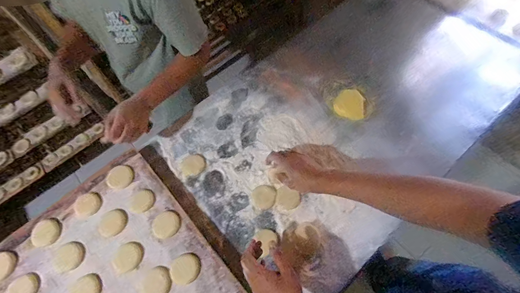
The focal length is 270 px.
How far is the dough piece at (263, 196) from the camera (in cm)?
71.6
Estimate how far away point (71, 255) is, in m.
0.63
